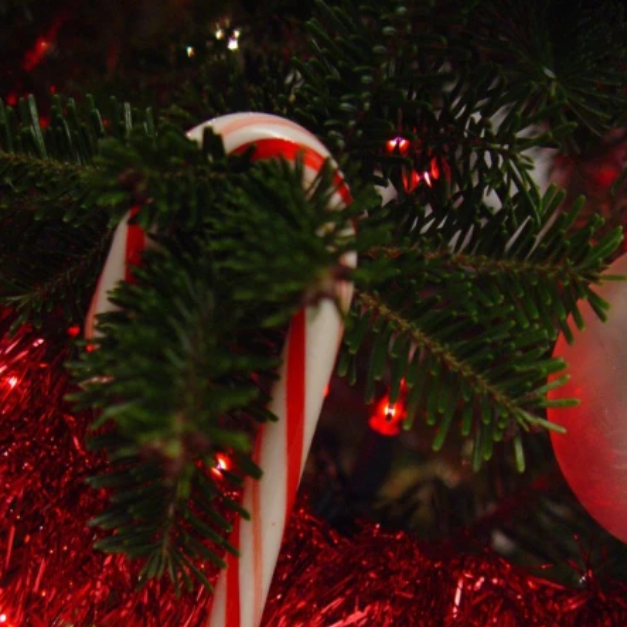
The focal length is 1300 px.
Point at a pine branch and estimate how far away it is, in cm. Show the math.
Location: (201, 360)
Edges: (130, 555), (275, 164)
Apparent size = √((275 - 130)² + (555 - 164)²) = 417 px
True size ≈ 6.3 cm
Depth = focal length × true size / apparent size = 1300 × 6.3 / 417 = 19.6 cm
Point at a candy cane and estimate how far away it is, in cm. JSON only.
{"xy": [245, 538], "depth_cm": 23.5}
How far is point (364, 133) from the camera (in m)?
0.24
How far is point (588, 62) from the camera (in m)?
0.26
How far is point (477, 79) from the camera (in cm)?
24.9
